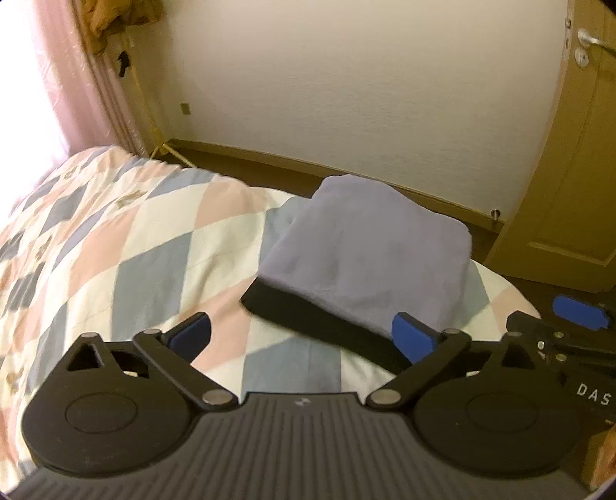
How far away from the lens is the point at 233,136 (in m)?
1.63

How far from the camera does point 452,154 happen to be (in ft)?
3.51

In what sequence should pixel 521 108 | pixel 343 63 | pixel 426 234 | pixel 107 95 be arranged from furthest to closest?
pixel 107 95 > pixel 343 63 > pixel 521 108 > pixel 426 234

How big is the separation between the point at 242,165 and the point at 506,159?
1448 mm

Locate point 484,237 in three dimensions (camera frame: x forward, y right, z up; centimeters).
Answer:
(115.0, 85.6, 2.9)

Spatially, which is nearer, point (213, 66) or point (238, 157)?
point (213, 66)

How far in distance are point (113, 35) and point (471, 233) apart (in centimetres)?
216.4

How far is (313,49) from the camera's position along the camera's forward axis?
3.350 ft

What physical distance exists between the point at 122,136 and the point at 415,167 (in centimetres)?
171.1

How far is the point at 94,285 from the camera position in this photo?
37.0cm

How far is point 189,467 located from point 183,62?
6.054 feet

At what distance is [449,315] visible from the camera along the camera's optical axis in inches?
10.22

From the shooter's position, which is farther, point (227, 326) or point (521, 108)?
point (521, 108)

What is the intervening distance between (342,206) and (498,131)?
0.98 m

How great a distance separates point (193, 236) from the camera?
0.43 metres

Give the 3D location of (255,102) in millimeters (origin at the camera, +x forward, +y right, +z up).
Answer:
(1373, -258, 755)

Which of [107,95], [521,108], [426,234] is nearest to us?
[426,234]

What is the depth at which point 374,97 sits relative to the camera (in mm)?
1070

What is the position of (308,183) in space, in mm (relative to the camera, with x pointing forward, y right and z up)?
(1520, 25, 327)

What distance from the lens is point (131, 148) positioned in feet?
5.09

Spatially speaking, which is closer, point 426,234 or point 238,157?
point 426,234

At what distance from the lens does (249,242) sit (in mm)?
451

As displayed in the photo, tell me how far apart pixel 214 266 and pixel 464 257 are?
1.146 ft
